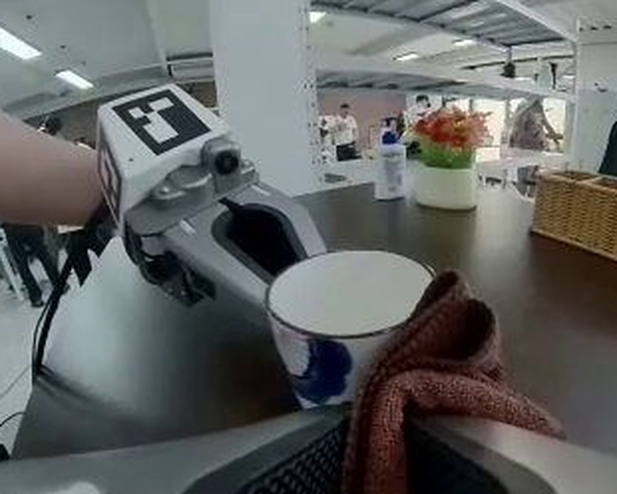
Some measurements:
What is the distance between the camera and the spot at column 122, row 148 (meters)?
Approximately 0.174 m

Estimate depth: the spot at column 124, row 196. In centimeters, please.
Approximately 18.2 cm

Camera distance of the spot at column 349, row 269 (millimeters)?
Approximately 152 mm

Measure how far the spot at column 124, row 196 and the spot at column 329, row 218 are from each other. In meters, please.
Approximately 0.409 m

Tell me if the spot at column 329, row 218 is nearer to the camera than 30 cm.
No

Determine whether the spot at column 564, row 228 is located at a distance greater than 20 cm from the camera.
Yes

